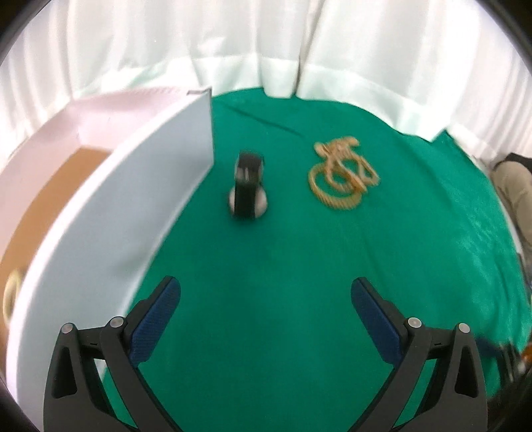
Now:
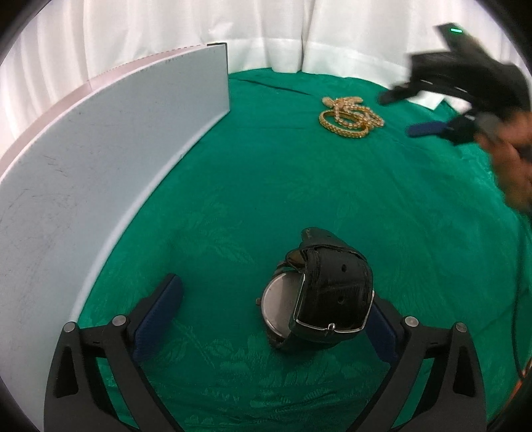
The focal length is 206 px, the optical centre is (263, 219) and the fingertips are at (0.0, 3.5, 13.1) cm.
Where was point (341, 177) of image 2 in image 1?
[322, 272]
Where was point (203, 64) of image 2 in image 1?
[186, 121]
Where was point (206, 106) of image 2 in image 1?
[188, 171]
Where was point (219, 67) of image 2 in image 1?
[203, 121]
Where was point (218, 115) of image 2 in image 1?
[201, 175]
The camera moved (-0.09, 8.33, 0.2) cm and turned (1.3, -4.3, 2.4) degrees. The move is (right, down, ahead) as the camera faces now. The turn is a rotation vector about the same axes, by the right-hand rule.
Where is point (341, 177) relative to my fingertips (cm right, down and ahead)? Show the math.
Same point in image 1: (322, 272)
Lens distortion: small
Without the rotation = (322, 272) rotated by (-1.3, 4.3, -2.4) degrees = (342, 275)
Parallax in y = 275 - 177 = 98 px
Pixels from centre = 275 - 219 = 56 px
Depth = (focal length * move down - pixels from centre * move ahead) / parallax = (206 * 8.33 - 56 * 0.2) / 98 = (1715.98 - 11.2) / 98 = 1704.78 / 98 = 17.4 cm
Right of the camera ≈ 7.1 cm
Down from the camera ≈ -3.8 cm
From the fingertips = (right, down, depth) - fingertips = (7.1, -3.8, 17.4) - (0.0, 3.5, 13.1) = (7.1, -7.3, 4.3) cm
Between the fingers? no
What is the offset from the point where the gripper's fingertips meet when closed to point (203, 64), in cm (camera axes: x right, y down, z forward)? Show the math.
Same point in image 1: (186, 121)
Lens distortion: too large to triangulate
Estimated depth ≈ 15.4 cm
Right of the camera ≈ -5.9 cm
Down from the camera ≈ -15.2 cm
From the fingertips = (right, down, depth) - fingertips = (-5.9, -15.2, 15.4) - (0.0, 3.5, 13.1) = (-5.9, -18.7, 2.3) cm
Between the fingers? no
